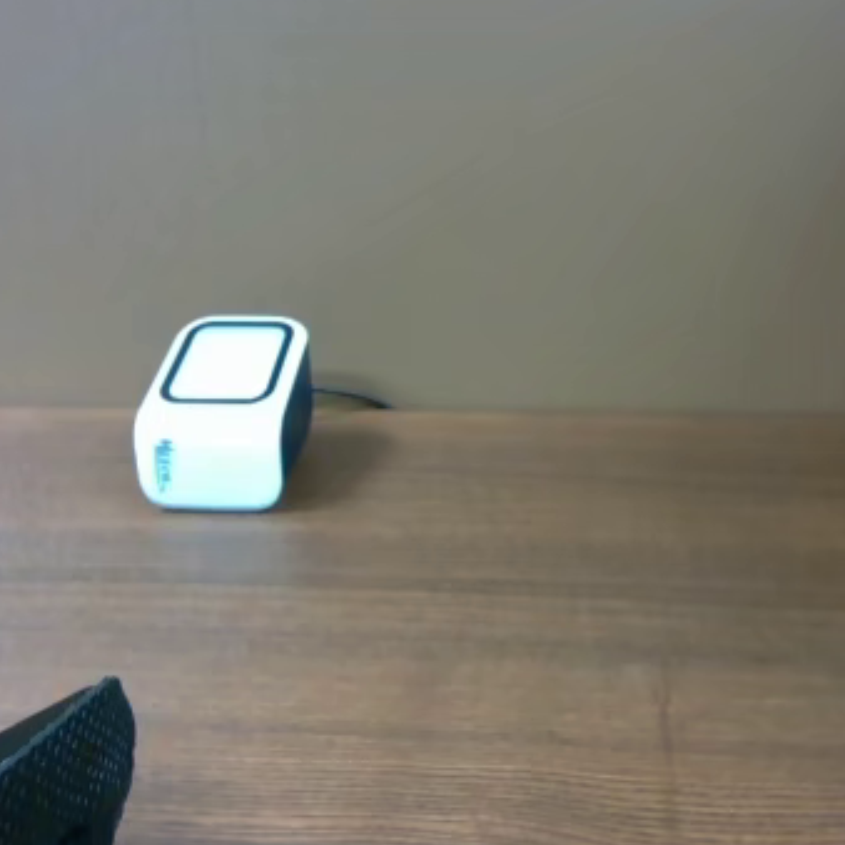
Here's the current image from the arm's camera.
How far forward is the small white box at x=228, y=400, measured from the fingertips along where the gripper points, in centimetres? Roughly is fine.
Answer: 38 centimetres.
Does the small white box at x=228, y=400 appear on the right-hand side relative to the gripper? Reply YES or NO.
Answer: NO.
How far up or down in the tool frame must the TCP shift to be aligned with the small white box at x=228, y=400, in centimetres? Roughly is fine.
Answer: Down: 12 centimetres.
